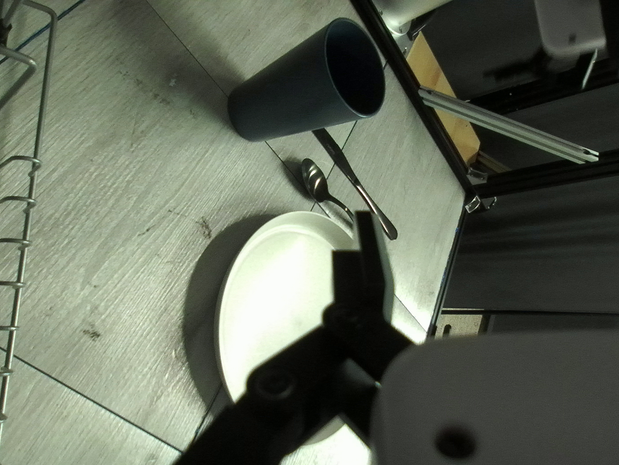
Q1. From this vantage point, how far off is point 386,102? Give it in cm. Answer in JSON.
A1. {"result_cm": 73.2}

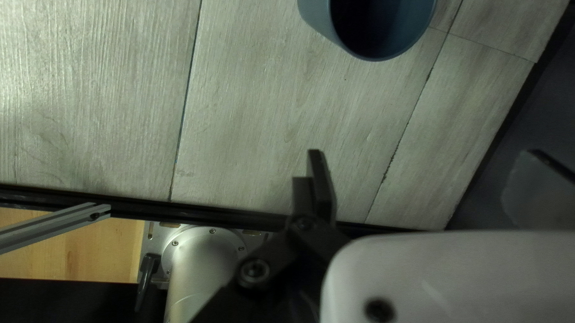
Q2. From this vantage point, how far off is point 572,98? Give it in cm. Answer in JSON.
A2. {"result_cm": 46.4}

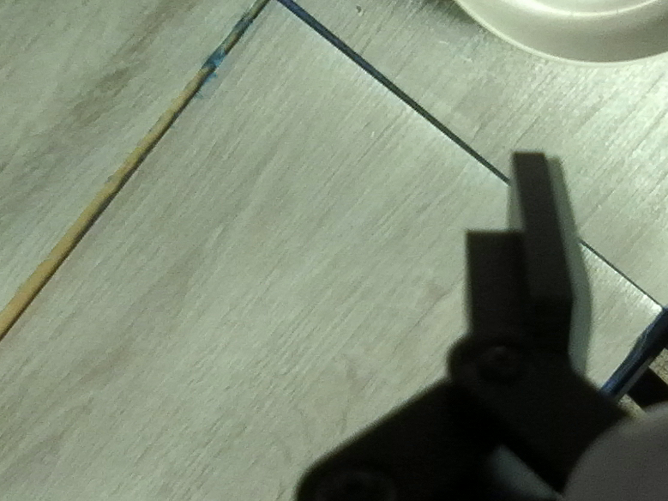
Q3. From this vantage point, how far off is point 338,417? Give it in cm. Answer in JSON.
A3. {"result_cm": 47.5}

